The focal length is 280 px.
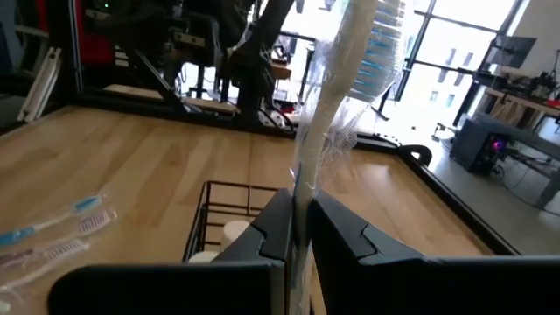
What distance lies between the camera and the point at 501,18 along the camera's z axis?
3707mm

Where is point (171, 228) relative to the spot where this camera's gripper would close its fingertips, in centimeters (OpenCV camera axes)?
(-13.0, 6.5, 21.2)

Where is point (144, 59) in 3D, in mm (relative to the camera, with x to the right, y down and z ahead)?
(-260, -184, 552)

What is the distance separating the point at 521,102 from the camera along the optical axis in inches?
112.22

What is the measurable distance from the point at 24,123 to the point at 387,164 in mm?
672

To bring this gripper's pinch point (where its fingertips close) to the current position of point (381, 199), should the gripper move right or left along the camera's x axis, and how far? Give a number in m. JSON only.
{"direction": "right", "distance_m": 0.160}

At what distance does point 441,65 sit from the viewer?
4.026 meters

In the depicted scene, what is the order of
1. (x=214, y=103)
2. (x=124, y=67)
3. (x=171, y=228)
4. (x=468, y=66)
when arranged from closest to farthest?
(x=171, y=228)
(x=214, y=103)
(x=124, y=67)
(x=468, y=66)

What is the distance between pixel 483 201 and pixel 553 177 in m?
0.732

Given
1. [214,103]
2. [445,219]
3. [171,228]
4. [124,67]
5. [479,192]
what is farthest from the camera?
[479,192]

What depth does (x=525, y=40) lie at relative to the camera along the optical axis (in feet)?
10.663

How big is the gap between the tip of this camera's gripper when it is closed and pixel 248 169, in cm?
37.3

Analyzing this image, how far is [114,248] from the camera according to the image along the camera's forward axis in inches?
11.10

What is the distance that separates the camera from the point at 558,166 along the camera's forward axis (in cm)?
255.2

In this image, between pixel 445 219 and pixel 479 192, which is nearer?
pixel 445 219

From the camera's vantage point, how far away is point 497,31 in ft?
12.245

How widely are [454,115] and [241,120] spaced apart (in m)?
4.216

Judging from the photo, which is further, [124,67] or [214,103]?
[124,67]

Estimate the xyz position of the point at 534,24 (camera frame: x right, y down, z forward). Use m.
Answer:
(2.994, -1.524, 3.312)

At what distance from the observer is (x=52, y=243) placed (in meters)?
0.270

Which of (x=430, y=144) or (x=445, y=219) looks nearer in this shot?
(x=445, y=219)

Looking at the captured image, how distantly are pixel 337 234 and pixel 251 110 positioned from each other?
56.0cm

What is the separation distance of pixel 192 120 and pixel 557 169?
3327 millimetres

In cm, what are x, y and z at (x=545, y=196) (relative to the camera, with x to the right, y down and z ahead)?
(237.3, 37.3, 251.0)

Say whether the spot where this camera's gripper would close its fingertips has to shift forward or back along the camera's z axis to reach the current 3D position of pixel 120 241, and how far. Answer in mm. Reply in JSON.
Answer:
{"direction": "forward", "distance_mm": 181}

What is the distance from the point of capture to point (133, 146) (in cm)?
46.8

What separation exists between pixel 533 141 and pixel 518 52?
49.74 inches
